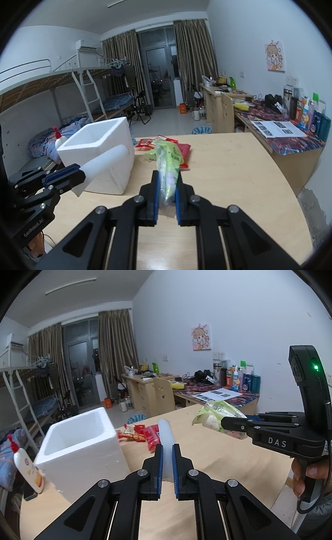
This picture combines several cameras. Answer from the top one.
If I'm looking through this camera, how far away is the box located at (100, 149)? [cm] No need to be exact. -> 24 cm
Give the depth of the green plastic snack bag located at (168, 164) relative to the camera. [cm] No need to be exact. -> 11 cm
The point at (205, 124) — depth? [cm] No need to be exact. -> 247 cm
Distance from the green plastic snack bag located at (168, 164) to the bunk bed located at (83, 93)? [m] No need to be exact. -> 1.97 m
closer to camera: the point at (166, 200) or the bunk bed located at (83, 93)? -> the point at (166, 200)
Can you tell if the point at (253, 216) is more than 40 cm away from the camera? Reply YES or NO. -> NO
